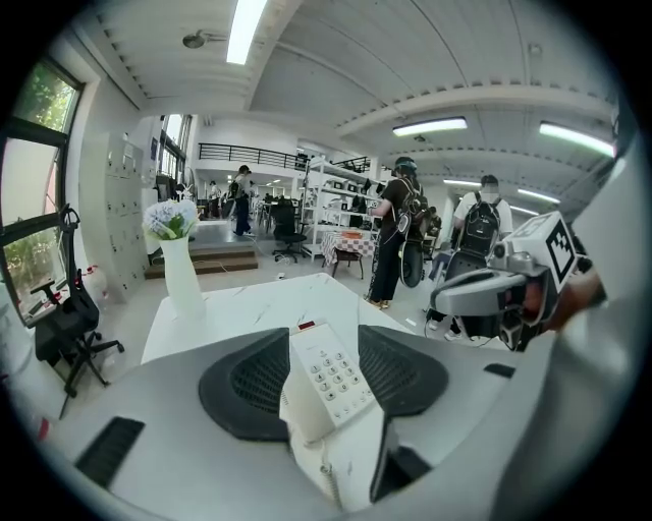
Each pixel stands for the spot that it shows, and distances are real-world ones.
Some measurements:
Length of the straight line joining pixel <313, 263> and pixel <231, 333>?
Roughly 8.8 ft in a straight line.
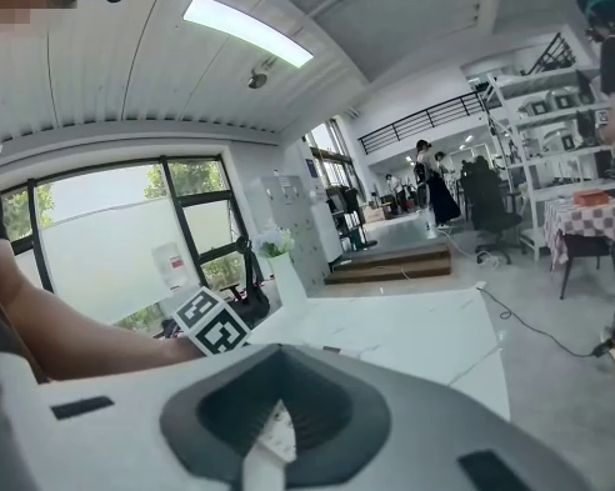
Length of the straight line joining pixel <424, 269> and pixel <156, 317>?
Roughly 11.1 ft in a straight line.
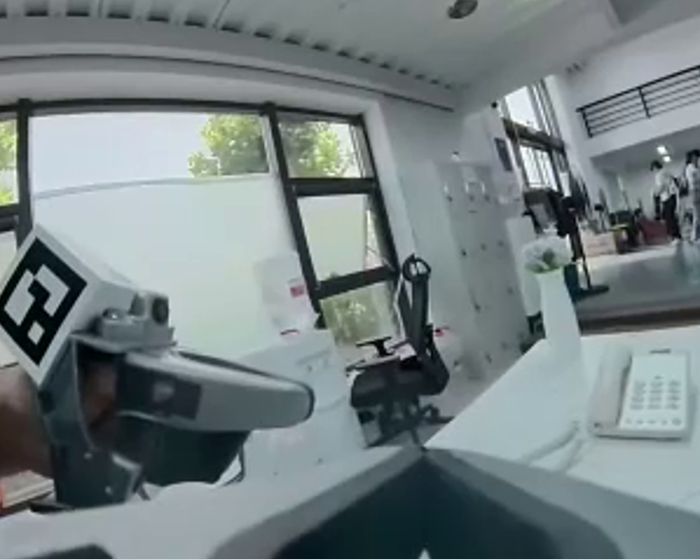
Length of the straight line joining pixel <492, 359> and pixel <492, 323>?
Roughly 1.0 ft in a straight line.
